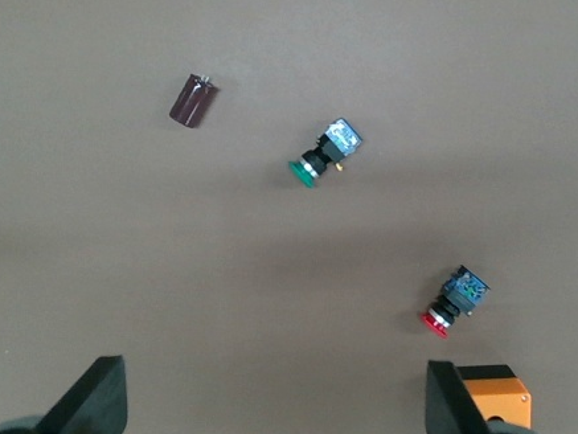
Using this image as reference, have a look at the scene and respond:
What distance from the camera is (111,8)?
1.779ft

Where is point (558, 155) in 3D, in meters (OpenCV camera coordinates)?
(0.298, -0.068, 0.547)

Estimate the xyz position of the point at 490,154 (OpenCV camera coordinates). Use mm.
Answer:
(222, -69, 551)

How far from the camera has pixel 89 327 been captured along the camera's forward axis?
62.5 centimetres

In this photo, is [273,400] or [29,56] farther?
[273,400]

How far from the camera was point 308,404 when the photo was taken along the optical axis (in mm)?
629

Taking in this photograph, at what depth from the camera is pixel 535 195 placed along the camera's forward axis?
0.558 metres

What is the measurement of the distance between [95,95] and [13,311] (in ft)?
0.907

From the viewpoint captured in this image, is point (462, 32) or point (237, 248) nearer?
point (462, 32)

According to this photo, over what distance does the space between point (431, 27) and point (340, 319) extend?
0.343 m

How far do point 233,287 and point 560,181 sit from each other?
38.8 centimetres

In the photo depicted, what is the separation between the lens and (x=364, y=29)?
531mm

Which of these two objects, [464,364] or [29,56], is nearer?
[29,56]

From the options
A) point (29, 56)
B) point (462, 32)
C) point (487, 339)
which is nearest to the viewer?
point (462, 32)

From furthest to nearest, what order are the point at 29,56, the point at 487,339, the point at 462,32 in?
1. the point at 487,339
2. the point at 29,56
3. the point at 462,32

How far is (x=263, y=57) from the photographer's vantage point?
54.4 cm

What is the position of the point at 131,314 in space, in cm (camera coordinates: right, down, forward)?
(-18.4, 11.4, 61.8)

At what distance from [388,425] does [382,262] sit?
0.674 feet

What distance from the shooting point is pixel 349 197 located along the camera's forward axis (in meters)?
0.572

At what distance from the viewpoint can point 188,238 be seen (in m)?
0.593

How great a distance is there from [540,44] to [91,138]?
1.640 ft

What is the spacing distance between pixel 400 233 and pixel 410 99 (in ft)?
0.490

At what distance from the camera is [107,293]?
24.16 inches
